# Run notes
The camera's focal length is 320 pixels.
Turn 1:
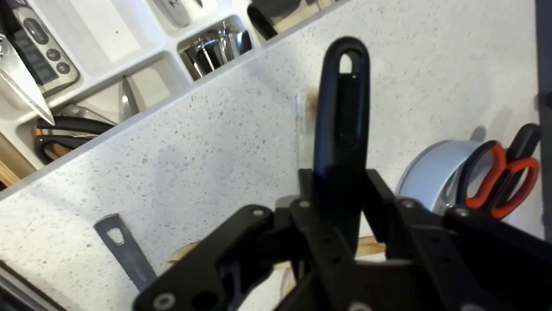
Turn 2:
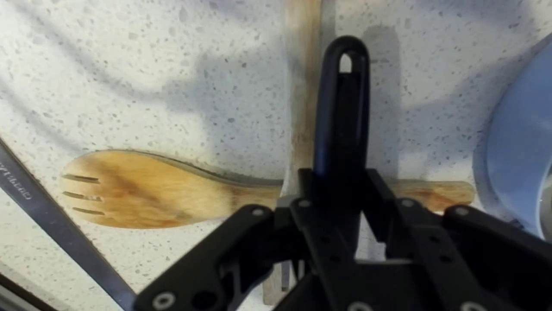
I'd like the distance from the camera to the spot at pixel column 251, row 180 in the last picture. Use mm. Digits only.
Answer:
225
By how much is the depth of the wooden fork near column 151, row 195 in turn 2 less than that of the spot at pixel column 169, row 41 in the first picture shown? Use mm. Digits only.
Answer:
145
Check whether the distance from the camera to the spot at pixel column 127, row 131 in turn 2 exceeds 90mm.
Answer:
yep
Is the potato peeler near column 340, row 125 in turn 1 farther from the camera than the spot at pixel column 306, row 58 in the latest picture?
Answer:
nope
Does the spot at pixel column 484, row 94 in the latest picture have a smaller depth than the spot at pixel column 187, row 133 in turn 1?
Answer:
yep
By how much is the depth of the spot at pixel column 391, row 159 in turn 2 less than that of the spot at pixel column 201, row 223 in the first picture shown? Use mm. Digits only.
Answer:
75
